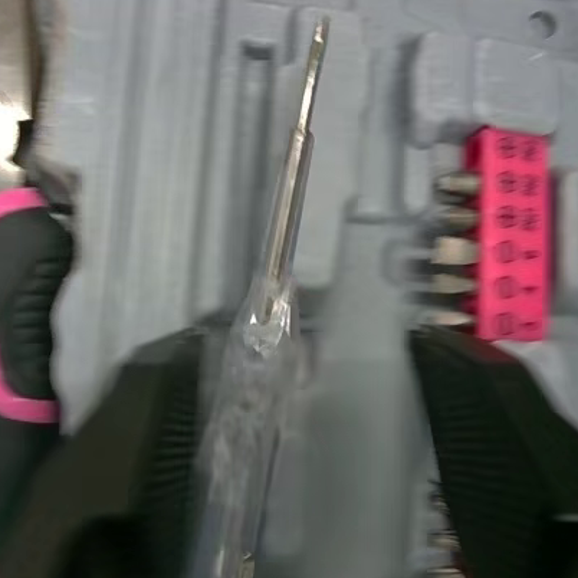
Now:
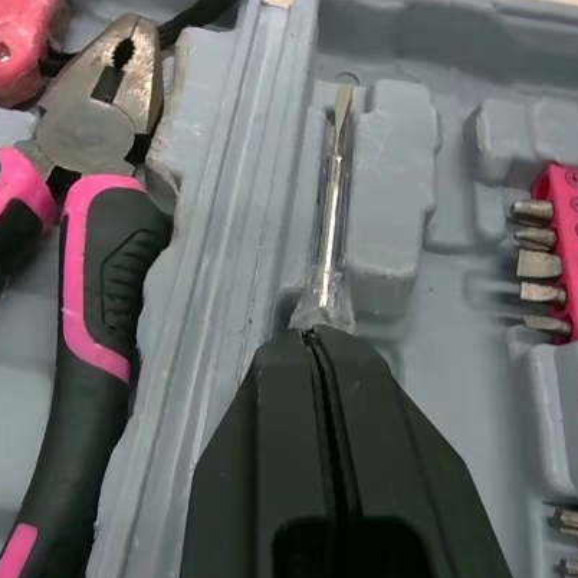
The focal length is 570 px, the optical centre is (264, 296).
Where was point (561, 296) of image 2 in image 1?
[471, 289]
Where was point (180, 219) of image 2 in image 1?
[83, 236]
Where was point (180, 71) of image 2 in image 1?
[58, 9]
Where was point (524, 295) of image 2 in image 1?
[437, 287]
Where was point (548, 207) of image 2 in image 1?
[474, 183]
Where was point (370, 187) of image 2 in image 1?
[287, 176]
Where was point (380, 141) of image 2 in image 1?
[300, 107]
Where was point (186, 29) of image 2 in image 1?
out of view
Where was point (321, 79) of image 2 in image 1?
out of view
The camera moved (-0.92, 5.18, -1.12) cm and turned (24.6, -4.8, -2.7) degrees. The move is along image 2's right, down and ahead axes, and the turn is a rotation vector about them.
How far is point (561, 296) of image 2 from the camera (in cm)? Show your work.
Match in image 1: (471, 289)
Lens distortion: small
With the camera's turn undone = (471, 289) rotated by (-24.6, 4.8, 2.7) degrees = (545, 566)
Shift in y = 566 - 296 = 270 px
Pixels from centre = 566 - 296 = 270 px
Depth = (focal length × move down - pixels from centre × move ahead) / shift = (570 × 5.18 - 270 × (-1.12)) / 270 = (2952.6 - (-302.4)) / 270 = 3255 / 270 = 12.1 cm
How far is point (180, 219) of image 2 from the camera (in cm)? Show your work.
Match in image 1: (83, 236)
Lens distortion: small
With the camera's turn undone = (83, 236) rotated by (-24.6, 4.8, 2.7) degrees = (125, 478)
Shift in y = 478 - 219 = 259 px
Pixels from centre = 478 - 296 = 182 px
Depth = (focal length × move down - pixels from centre × move ahead) / shift = (570 × 5.18 - 182 × (-1.12)) / 259 = (2952.6 - (-203.84)) / 259 = 3156.44 / 259 = 12.2 cm
